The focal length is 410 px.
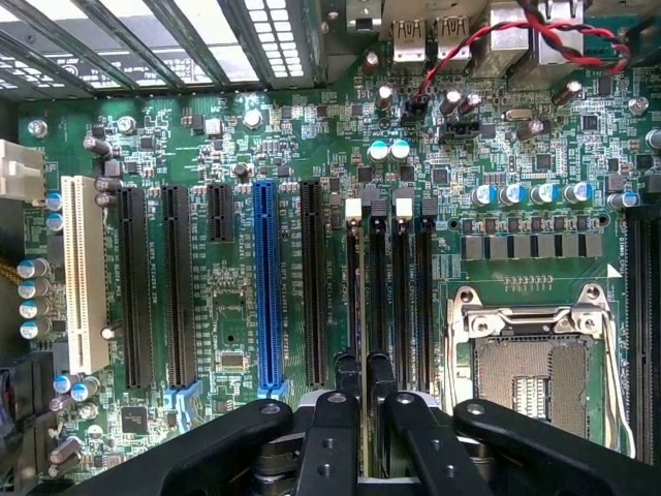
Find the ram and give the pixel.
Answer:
[363, 454]

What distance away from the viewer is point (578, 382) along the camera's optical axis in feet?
0.590

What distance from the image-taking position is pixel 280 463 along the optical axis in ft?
0.323

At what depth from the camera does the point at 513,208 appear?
18.1cm

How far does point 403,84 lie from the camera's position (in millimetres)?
181

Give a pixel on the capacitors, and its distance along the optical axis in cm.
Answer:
[515, 193], 17.3 cm

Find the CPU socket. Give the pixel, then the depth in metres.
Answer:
[537,355], 0.180 metres

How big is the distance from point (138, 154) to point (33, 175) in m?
0.046

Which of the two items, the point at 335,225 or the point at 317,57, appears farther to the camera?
the point at 335,225

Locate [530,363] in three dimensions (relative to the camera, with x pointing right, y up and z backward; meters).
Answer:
(0.090, -0.049, -0.180)

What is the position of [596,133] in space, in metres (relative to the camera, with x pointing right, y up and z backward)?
(0.119, 0.053, -0.179)

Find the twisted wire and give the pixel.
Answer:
[466,42]

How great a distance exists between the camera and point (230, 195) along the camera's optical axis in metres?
0.182

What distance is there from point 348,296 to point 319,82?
9.6cm

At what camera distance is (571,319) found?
0.177 metres

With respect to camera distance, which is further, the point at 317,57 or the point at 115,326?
the point at 115,326

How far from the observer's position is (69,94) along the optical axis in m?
0.181

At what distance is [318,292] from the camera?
0.590 ft

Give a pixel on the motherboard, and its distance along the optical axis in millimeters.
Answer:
[231,311], 186 millimeters

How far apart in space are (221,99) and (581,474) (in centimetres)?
18.3

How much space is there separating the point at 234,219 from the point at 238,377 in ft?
0.238
